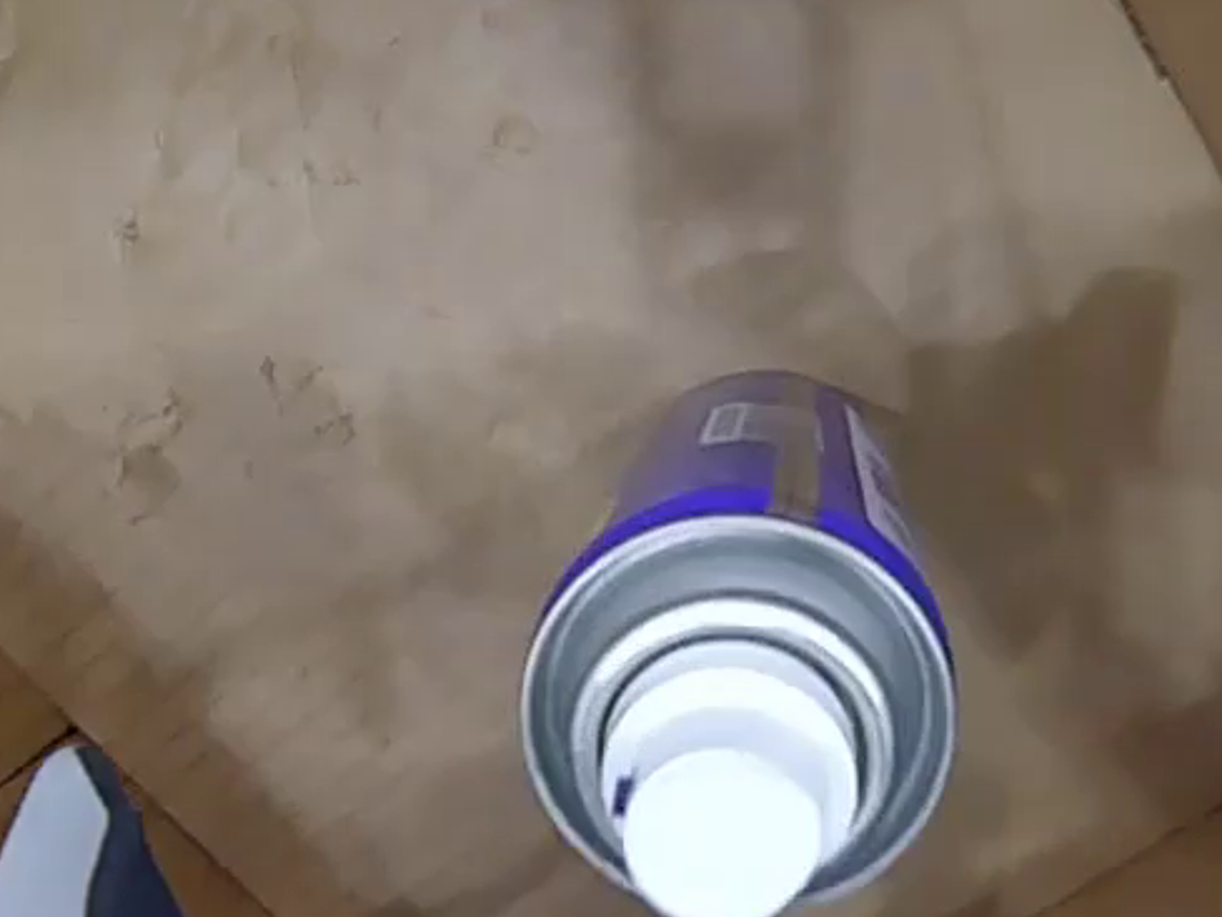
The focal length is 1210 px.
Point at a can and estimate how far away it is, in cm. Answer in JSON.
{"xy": [742, 685], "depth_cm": 10.5}
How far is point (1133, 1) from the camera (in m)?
0.17
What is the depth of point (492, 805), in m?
0.23
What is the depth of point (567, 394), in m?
0.20
